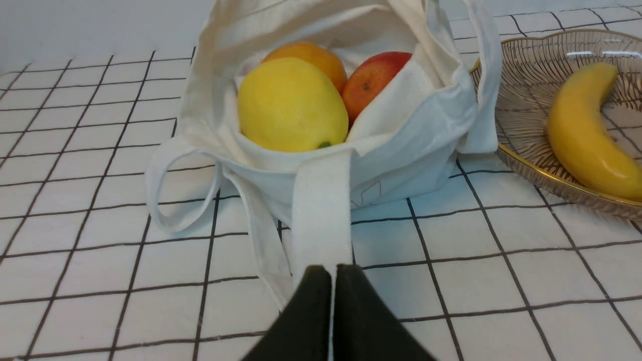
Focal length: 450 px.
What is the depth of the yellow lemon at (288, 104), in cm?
27.2
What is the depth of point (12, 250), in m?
0.309
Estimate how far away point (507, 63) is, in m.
0.418
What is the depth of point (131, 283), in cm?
28.5
